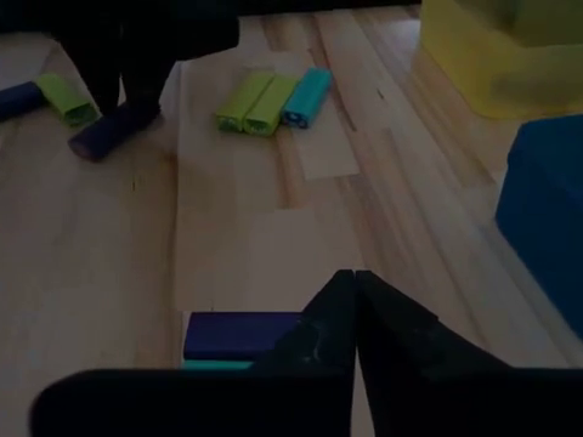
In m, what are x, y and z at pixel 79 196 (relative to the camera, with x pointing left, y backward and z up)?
(0.150, -0.289, 0.016)

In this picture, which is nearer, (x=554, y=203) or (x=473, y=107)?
(x=554, y=203)

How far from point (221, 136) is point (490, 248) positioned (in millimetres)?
221

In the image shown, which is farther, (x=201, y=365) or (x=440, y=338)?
(x=201, y=365)

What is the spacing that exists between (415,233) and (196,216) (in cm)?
14.7

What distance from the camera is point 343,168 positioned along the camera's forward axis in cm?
30.0

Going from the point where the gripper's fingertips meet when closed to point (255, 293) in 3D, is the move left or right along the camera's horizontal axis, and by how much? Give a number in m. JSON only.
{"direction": "left", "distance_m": 0.038}

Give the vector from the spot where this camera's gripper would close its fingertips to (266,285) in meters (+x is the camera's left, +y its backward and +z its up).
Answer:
(0.032, -0.125, -0.021)

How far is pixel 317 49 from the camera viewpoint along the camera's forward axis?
1.415 feet

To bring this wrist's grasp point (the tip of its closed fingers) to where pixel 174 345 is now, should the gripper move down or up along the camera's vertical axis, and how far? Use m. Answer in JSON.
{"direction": "down", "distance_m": 0.048}

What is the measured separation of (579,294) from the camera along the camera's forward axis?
0.195 meters

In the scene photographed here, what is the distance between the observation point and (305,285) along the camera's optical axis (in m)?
0.232

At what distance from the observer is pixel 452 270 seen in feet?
0.772

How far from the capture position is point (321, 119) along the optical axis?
342 millimetres

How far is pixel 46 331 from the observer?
0.219 meters

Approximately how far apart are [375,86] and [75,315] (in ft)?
1.016

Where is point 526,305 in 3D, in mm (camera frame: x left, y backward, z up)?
(-135, -218, -50)

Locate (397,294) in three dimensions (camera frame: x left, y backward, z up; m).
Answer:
(-0.024, -0.087, -0.017)

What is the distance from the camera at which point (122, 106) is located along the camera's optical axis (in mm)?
325

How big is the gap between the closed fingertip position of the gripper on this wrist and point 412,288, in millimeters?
133

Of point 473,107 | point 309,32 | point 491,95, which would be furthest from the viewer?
point 309,32

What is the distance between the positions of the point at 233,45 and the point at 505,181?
19.9cm

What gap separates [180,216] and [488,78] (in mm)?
266

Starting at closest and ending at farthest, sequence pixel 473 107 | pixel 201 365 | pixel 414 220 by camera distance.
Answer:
pixel 201 365 < pixel 414 220 < pixel 473 107

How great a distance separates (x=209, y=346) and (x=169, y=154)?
0.570 ft

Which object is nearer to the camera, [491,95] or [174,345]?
[174,345]

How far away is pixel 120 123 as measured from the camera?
31.8 centimetres
